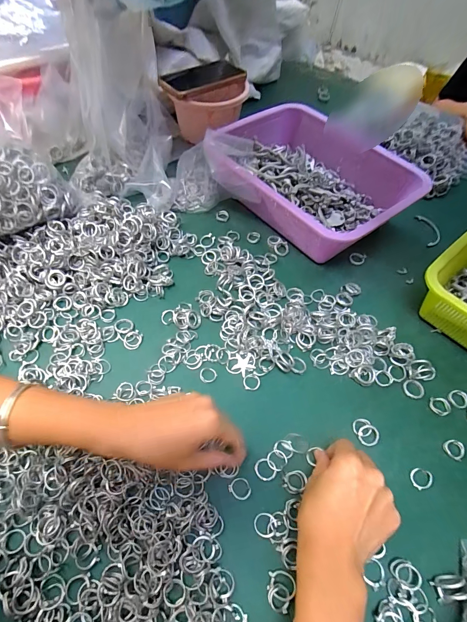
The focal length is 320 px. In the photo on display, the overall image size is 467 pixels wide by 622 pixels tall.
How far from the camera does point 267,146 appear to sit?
0.585 meters

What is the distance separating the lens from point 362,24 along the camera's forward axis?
61.41 inches

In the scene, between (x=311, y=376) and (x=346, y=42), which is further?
(x=346, y=42)

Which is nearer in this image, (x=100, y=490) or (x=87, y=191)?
(x=100, y=490)

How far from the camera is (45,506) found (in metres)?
0.267

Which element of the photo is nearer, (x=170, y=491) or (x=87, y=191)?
(x=170, y=491)

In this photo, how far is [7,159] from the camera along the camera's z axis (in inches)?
17.39

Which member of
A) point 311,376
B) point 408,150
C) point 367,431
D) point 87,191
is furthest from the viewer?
point 408,150

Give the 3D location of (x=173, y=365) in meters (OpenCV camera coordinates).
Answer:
(-0.075, 0.069, 0.384)

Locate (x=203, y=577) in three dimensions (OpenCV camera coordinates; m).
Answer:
(-0.027, 0.237, 0.254)

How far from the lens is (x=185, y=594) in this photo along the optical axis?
0.806 feet

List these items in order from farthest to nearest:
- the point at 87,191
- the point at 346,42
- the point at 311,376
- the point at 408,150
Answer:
the point at 346,42 > the point at 408,150 > the point at 87,191 > the point at 311,376

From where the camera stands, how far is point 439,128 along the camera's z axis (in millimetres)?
707

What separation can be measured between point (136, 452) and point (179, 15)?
2.435ft

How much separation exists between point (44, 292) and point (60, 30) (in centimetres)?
57.9

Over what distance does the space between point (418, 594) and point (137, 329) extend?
0.398 meters

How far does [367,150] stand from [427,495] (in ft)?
1.696

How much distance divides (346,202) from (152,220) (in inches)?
12.36

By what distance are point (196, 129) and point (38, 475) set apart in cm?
61.5

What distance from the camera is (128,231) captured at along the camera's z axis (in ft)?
1.493

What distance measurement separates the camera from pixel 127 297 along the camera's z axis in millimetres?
437

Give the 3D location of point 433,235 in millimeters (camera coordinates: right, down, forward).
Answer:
(317, -115, 562)

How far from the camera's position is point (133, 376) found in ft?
1.208
